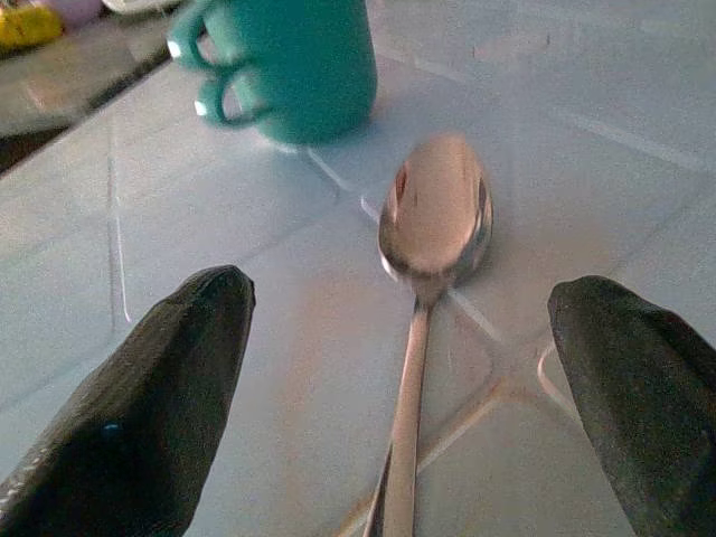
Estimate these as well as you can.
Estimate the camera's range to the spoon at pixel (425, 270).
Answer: about 143 mm
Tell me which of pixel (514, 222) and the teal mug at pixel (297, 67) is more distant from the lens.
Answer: the teal mug at pixel (297, 67)
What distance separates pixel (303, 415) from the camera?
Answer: about 125 mm
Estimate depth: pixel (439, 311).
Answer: about 141 mm
